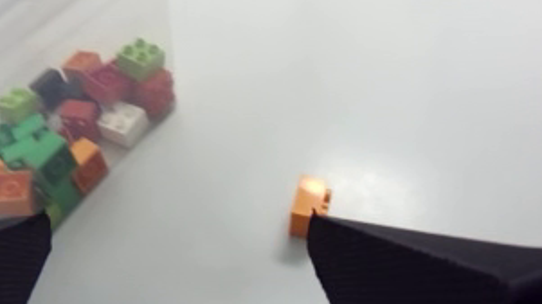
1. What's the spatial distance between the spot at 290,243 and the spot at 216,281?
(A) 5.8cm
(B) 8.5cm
(A) 5.8cm
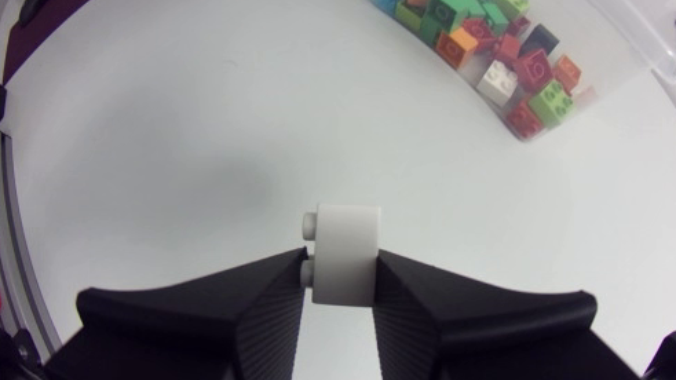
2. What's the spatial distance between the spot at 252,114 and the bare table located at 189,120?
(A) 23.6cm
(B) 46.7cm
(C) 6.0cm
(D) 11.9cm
(C) 6.0cm
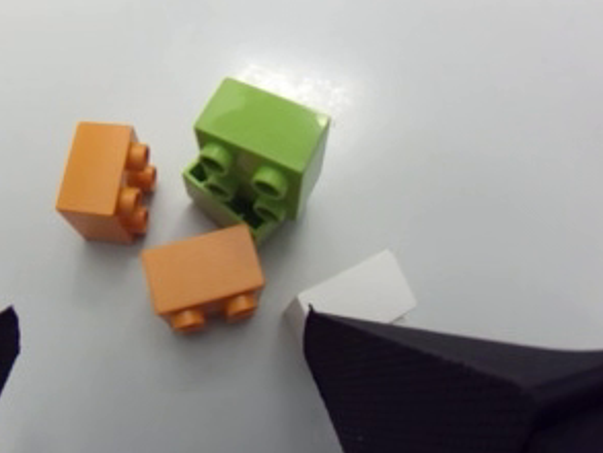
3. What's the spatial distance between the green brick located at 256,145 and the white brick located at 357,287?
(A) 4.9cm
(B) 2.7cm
(A) 4.9cm
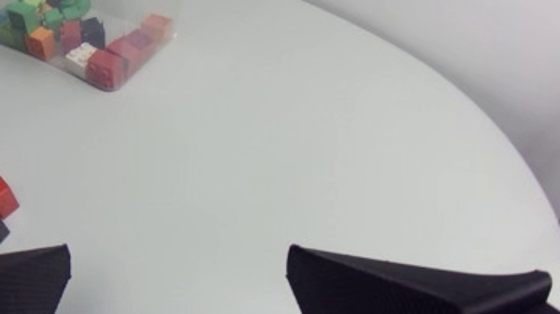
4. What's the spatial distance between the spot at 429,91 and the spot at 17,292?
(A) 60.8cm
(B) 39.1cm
(A) 60.8cm
